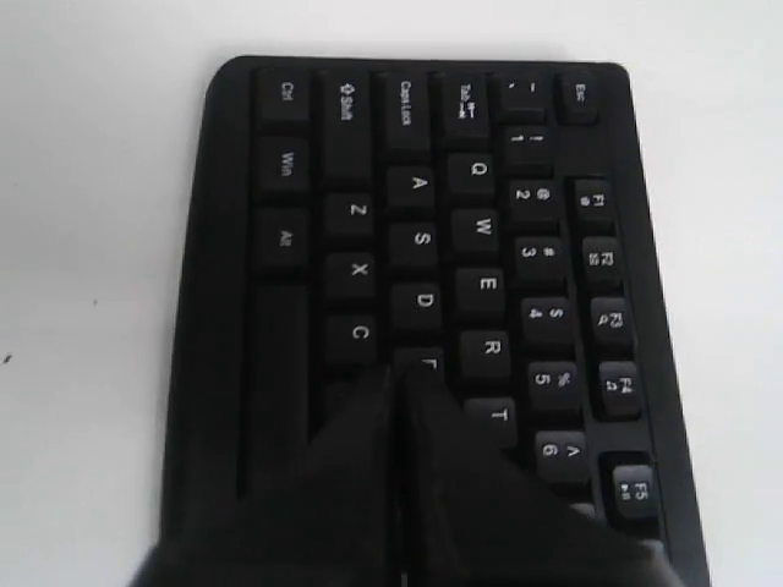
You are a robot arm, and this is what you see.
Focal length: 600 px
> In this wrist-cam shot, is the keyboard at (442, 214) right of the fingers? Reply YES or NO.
YES.
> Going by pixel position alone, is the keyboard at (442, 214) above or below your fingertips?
Above.
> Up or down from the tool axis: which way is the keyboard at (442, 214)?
Up.
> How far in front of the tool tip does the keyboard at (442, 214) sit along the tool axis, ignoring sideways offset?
3.1 in.
